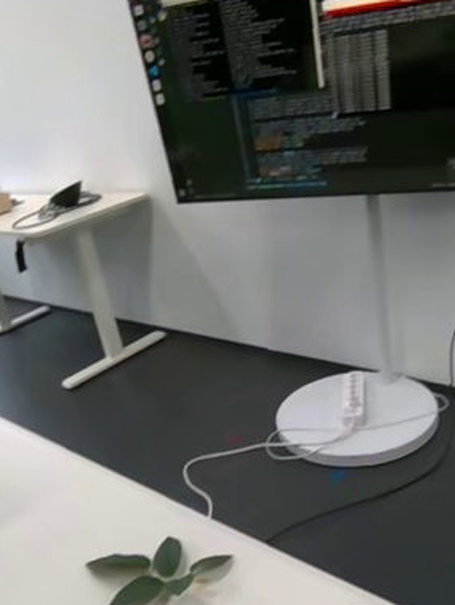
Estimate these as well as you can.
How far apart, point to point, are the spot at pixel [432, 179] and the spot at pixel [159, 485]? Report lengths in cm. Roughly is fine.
about 122 cm

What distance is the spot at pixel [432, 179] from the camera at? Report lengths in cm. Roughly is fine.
about 171 cm

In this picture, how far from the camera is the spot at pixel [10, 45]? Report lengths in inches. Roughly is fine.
about 116 in

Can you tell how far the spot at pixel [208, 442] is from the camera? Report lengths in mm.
about 2145 mm

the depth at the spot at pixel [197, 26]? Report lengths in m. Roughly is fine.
about 1.76 m

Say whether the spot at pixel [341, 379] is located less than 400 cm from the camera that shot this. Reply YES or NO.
YES

